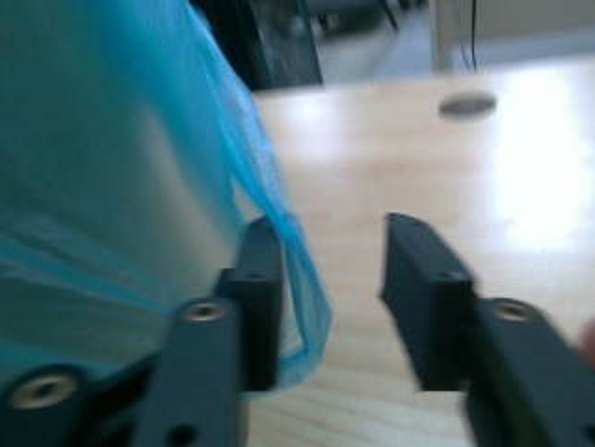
Tell me the distance from the viewpoint to the point at (x=199, y=349). [m] A rough figure will do. Number only.
0.06
How far is the point at (x=586, y=259) away from the point at (x=307, y=129)? [m] A rough figure will do. Number only.
0.28
What is the depth value of the point at (x=443, y=380)? [m] A rough figure will do. Number only.
0.08
Please report the distance between the lens and the point at (x=307, y=129). [m] A rough figure will do. Number only.
0.41
Camera distance of the point at (x=324, y=280)? [m] A rough figure will do. Number only.
0.24
Can you tell how far the point at (x=276, y=406) is from the camera? [m] A rough figure will do. Number only.
0.18
The point at (x=443, y=380) and the point at (x=199, y=349): distance? [m] A rough figure will do. Number only.
0.05
Along the viewing direction, how far away is the point at (x=586, y=259)? [m] A rough figure will do. Number only.
0.20
